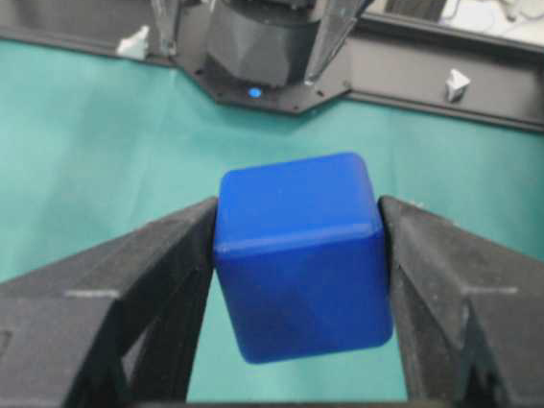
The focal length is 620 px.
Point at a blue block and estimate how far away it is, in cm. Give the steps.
Location: (301, 264)
Edge pixels: (286, 163), (314, 355)
Apparent size = √((314 - 286)² + (355 - 163)²) = 194 px
Actual size ≈ 4.8 cm
Depth = focal length × actual size / apparent size = 620 × 4.8 / 194 = 15.3 cm
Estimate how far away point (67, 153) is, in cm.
55.8
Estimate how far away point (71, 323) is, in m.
0.081
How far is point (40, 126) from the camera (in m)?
0.570
